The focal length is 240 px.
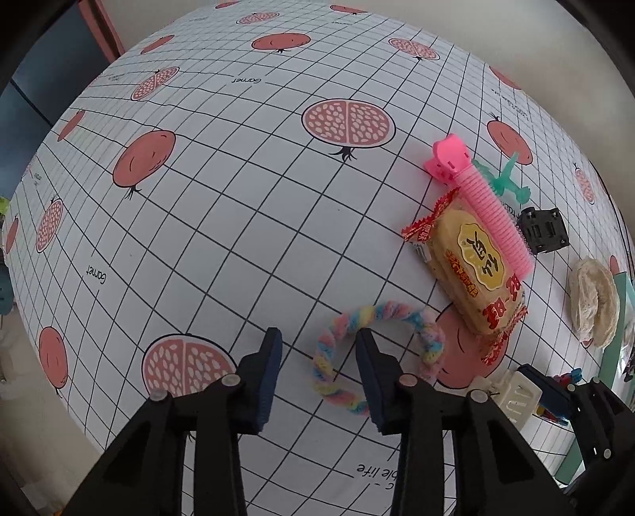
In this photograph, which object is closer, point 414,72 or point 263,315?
point 263,315

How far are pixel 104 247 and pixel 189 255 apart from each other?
0.092m

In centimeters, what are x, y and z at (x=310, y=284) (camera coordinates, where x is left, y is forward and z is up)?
(0.1, 13.8, -0.8)

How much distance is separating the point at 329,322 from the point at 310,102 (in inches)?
6.95

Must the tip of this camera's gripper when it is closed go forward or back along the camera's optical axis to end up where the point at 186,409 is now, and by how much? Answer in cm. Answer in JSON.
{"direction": "back", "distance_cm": 6.6}

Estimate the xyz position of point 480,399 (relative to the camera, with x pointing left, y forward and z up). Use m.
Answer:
(-0.058, 0.061, -0.045)

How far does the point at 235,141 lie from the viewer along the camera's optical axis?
0.163 meters

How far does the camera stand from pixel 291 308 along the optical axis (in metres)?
0.136

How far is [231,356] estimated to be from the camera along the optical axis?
0.130 m

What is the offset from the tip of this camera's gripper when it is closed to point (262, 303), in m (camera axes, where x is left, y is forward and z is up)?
(0.029, 0.006, 0.016)

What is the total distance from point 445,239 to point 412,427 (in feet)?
0.341

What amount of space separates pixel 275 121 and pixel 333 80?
0.081 meters

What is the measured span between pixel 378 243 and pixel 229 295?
0.094 meters

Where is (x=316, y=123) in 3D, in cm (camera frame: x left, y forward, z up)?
(-0.3, 16.5, 11.5)

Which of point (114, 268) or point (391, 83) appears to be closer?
point (114, 268)

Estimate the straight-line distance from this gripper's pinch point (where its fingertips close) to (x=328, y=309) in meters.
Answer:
0.017

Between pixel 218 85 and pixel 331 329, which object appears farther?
pixel 218 85

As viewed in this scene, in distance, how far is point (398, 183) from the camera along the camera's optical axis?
15.3cm

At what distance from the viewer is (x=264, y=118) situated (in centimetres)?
16.7

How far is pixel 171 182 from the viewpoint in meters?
0.155

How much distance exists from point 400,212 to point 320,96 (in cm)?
12.7

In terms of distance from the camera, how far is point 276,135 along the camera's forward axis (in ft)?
0.536

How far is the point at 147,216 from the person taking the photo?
14.9 centimetres

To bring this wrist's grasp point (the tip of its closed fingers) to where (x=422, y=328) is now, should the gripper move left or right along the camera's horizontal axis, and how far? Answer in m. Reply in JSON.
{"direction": "right", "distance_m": 0.062}

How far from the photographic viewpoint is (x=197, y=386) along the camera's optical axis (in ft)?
0.412
